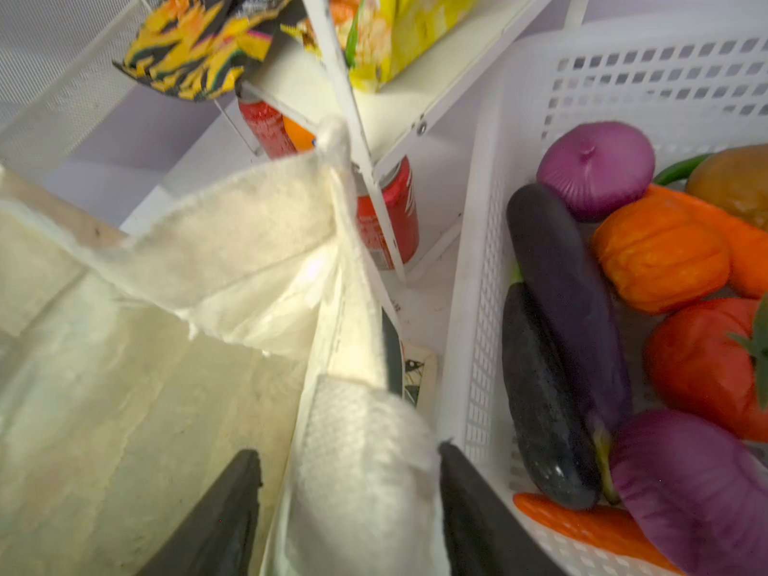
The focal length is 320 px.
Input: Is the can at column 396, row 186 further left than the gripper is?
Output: No.
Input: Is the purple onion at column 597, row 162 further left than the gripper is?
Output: No.
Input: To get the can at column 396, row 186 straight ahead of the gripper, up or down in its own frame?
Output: Up.
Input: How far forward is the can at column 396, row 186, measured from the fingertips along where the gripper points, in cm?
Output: About 17.0 cm.
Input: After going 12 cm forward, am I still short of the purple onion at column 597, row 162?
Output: Yes.
